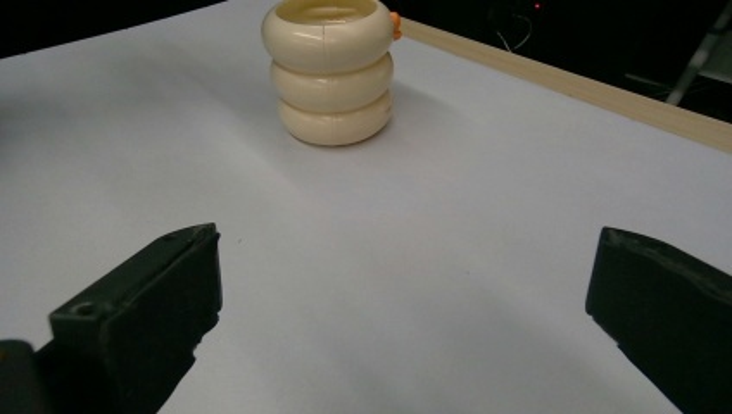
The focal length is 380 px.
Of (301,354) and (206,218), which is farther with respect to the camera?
(206,218)

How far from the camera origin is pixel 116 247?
25.5 cm

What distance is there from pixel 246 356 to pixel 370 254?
9.3 cm

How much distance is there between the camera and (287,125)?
0.322 meters

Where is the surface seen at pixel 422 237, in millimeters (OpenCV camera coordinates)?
(38, 20, 250)

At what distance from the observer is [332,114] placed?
0.296 meters

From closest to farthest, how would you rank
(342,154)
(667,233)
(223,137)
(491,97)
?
1. (667,233)
2. (342,154)
3. (223,137)
4. (491,97)

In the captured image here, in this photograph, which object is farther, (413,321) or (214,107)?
(214,107)

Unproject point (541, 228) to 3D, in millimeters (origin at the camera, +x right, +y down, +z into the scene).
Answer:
(118, 15, 251)

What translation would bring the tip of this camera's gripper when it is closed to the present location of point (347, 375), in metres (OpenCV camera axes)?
(-0.018, 0.079, 0.077)

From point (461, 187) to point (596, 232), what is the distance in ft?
0.306

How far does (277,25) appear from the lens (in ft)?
0.875

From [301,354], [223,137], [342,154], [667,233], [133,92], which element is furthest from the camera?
[133,92]

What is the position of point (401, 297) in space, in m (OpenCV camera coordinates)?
(0.021, 0.053, 0.218)

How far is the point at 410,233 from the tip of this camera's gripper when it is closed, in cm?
14.2

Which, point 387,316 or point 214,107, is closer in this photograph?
point 387,316

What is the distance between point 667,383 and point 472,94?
34.7 cm

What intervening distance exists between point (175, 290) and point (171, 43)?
538 millimetres

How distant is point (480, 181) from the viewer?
0.286 m

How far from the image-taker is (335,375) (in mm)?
189

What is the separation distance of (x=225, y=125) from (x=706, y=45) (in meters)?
1.535

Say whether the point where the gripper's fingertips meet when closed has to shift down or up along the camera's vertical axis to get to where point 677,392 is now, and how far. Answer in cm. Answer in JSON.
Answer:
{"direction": "down", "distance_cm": 2.8}

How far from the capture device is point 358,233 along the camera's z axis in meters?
0.254

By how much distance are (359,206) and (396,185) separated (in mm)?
35

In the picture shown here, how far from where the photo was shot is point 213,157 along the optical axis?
0.321 m

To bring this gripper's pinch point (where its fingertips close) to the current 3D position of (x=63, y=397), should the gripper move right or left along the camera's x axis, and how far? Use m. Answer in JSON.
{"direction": "left", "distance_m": 0.053}

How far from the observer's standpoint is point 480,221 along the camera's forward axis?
25.7cm
